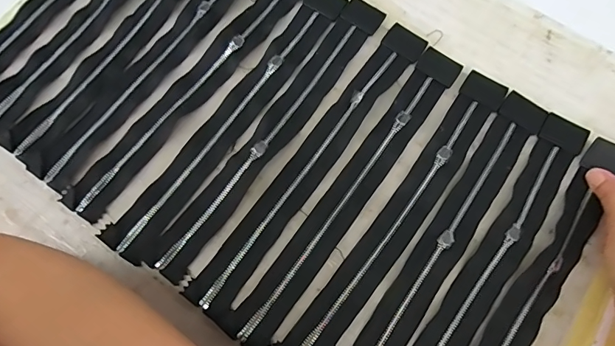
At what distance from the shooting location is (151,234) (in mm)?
315

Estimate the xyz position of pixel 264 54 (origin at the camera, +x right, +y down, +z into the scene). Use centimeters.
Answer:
(-3.8, -10.4, 36.6)

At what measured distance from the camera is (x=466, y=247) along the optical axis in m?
0.316

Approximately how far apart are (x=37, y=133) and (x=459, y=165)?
0.347 m

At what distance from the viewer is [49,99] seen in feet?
1.150

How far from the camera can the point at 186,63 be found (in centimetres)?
36.6

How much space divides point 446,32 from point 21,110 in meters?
0.377

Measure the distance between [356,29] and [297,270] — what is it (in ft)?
0.724

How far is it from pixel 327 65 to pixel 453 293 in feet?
0.707

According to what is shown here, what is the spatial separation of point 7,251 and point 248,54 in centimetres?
23.6

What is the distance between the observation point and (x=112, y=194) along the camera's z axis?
32.7cm

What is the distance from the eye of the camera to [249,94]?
14.04 inches

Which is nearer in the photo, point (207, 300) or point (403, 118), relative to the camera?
point (207, 300)

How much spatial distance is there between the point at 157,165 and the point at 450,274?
247 mm

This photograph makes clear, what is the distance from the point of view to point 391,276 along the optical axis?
0.313 meters

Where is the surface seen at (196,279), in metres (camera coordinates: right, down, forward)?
(-0.083, 0.080, 0.305)

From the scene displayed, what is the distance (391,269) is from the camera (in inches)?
12.38

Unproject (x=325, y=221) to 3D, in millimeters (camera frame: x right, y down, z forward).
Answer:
(14, 38, 323)

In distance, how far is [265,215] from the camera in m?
0.323

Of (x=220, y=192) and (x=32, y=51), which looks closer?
(x=220, y=192)

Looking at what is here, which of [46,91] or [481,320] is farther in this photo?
[46,91]
